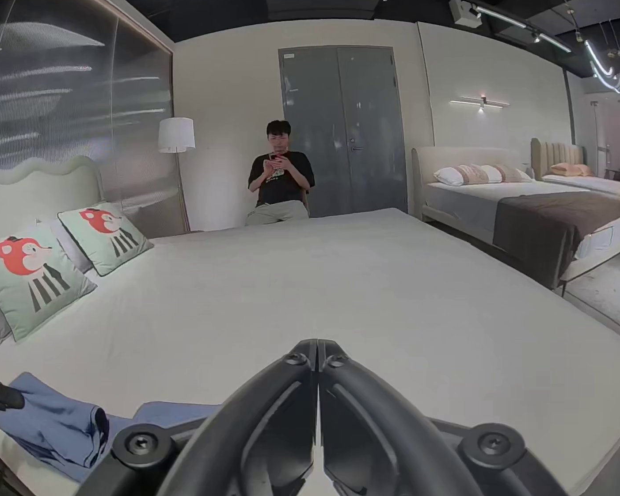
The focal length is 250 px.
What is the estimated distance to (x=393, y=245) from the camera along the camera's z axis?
87.4 centimetres

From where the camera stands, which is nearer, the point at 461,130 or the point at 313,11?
the point at 313,11

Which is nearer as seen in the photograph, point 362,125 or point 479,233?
point 479,233

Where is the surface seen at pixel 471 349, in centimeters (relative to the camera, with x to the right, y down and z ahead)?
(26.8, 17.6, 34.4)

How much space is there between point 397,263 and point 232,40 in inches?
130.00

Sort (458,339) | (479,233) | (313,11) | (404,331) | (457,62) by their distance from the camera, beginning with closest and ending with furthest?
(458,339) → (404,331) → (479,233) → (313,11) → (457,62)

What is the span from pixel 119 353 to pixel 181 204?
270.9cm

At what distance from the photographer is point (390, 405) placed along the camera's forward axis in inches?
2.58

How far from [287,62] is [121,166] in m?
2.174

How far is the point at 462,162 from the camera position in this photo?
8.724ft

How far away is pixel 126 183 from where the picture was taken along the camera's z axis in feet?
5.699

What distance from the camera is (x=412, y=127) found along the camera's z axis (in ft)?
9.029

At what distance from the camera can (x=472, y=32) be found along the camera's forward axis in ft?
7.341

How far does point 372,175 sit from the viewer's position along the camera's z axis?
2941 millimetres

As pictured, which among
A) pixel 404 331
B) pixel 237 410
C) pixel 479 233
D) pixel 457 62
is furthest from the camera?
pixel 457 62

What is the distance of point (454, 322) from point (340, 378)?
445mm

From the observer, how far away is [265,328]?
497 millimetres

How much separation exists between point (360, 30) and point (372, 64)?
522 millimetres

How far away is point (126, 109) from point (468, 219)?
325.8 cm

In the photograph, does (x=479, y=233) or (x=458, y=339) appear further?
(x=479, y=233)

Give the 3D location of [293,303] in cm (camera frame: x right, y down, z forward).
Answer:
(-3.9, 13.0, 58.0)

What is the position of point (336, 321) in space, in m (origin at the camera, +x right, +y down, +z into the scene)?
(0.052, 0.148, 0.494)

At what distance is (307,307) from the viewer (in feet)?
1.838
